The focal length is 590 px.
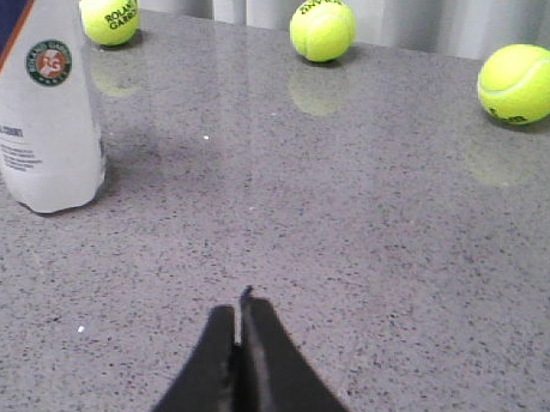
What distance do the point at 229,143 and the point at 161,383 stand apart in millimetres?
246

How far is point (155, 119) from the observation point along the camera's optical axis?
54.1 cm

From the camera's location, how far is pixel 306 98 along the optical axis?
22.69 inches

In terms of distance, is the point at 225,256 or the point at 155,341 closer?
the point at 155,341

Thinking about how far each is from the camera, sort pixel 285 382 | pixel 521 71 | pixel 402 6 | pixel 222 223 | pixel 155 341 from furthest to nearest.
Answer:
pixel 402 6
pixel 521 71
pixel 222 223
pixel 155 341
pixel 285 382

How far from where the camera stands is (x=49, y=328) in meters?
0.337

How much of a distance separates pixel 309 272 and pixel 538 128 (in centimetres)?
27.7

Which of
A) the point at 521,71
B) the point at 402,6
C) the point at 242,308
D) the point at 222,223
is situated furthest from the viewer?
the point at 402,6

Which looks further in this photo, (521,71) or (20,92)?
(521,71)

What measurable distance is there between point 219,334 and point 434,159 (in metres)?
0.418

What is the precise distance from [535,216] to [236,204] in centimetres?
20.9

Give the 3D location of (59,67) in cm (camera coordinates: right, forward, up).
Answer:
(-13.3, 35.5, 8.6)

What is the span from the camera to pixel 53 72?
355 mm

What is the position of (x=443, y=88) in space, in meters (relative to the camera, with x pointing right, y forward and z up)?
(0.166, 0.595, 0.117)

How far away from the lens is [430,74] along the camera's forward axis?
0.621 metres

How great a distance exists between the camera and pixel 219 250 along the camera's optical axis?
1.292 feet

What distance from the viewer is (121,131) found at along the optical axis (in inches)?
20.56

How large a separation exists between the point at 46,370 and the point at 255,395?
26.5 cm

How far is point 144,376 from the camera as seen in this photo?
0.313 meters

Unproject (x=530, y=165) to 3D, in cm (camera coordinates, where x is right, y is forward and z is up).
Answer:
(19.9, 48.2, 3.2)

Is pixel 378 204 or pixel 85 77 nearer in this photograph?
pixel 85 77

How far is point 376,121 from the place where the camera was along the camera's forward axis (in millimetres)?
539

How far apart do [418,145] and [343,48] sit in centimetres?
17.0
